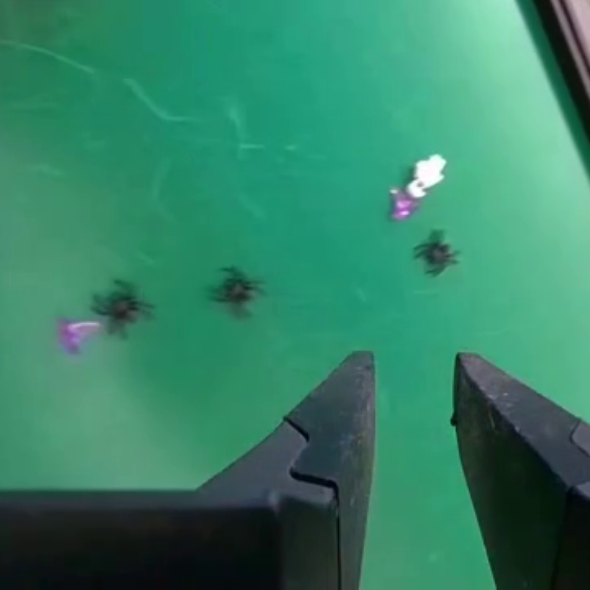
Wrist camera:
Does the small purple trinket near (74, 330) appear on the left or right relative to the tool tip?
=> left
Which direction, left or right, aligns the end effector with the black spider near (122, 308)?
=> left
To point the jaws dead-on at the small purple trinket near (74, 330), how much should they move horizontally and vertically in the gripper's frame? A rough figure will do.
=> 18 centimetres to the left and 7 centimetres down
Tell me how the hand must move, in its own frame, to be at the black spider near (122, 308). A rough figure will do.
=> 16 centimetres to the left, 6 centimetres down and 19 centimetres forward
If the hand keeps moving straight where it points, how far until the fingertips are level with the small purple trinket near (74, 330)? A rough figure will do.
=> 18 centimetres
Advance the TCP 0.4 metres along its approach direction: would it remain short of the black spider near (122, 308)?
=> no
